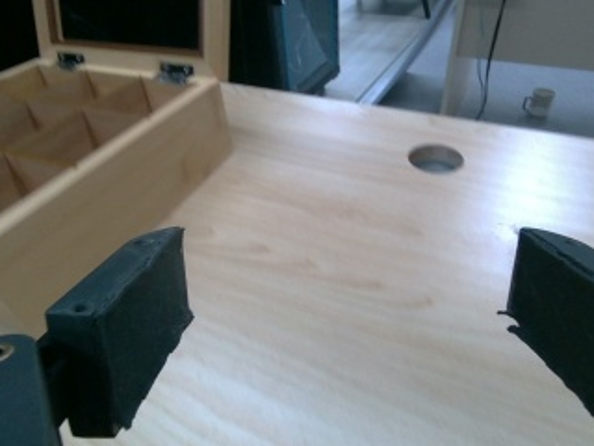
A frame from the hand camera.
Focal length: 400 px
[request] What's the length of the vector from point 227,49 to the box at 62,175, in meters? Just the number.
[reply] 0.189
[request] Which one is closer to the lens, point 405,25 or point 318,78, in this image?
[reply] point 318,78
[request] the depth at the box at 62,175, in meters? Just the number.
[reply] 0.248
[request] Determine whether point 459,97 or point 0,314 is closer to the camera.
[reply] point 0,314
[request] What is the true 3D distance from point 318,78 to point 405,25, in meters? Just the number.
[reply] 1.213
